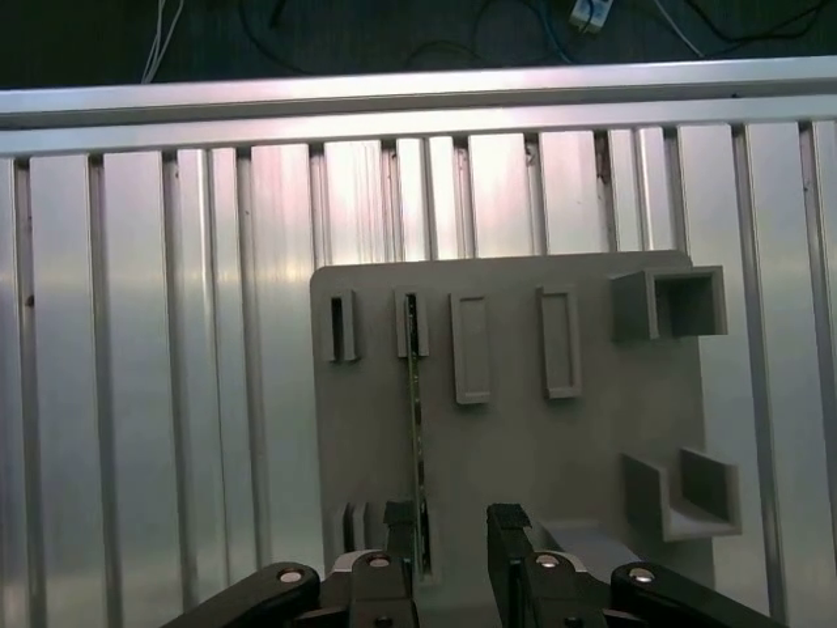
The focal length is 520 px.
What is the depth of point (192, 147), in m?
0.283
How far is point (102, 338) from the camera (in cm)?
27.8
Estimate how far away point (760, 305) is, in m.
0.288
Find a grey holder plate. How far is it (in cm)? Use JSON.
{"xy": [544, 402], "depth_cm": 27.4}
